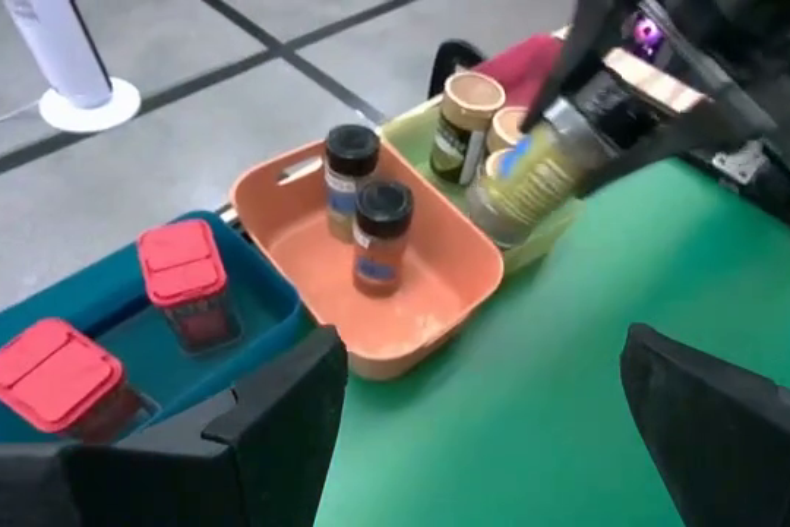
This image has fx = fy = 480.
- what is distance of the orange tray at x=394, y=328 to the camera
(Unit: cm) Roughly is fine.
- approx. 41 cm
- Guess how far the red-topped box at x=56, y=378 is from the lens. (Unit: cm) Roughly is fine.
- approx. 27 cm
- Depth reading at the blue tray at x=98, y=299, in cm? Roughly is fine.
- approx. 34 cm
